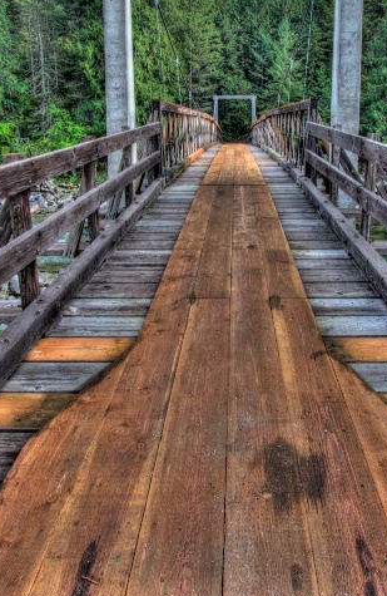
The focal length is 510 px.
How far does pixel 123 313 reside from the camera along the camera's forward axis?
2.71 meters

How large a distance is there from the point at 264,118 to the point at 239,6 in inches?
1343

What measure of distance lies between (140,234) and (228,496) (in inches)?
118

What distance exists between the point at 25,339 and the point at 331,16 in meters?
33.2

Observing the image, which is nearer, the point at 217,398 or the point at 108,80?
the point at 217,398

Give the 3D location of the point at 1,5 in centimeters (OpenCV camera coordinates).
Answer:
(-1045, -1588, 2685)

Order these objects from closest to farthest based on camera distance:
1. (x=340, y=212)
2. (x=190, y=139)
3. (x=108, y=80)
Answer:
(x=340, y=212) < (x=108, y=80) < (x=190, y=139)

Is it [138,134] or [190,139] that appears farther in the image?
[190,139]

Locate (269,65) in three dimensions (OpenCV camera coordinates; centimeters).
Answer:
(589, -1792, 3750)

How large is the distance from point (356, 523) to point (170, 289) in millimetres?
1772

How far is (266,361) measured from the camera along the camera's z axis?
210cm

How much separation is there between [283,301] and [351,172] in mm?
2149

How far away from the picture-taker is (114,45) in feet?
26.5

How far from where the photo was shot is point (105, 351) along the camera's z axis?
2.31 meters

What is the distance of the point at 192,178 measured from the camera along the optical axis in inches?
280

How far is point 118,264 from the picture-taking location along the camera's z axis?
3.44 meters

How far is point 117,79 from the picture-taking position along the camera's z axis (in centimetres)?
815

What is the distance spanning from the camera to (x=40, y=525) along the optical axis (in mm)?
1389

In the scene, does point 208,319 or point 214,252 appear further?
point 214,252

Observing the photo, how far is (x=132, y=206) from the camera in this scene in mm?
4552

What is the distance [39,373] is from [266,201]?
11.9 ft

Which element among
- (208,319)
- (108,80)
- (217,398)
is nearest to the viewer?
(217,398)

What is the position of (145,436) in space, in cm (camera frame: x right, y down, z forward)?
(-15, 42, 170)
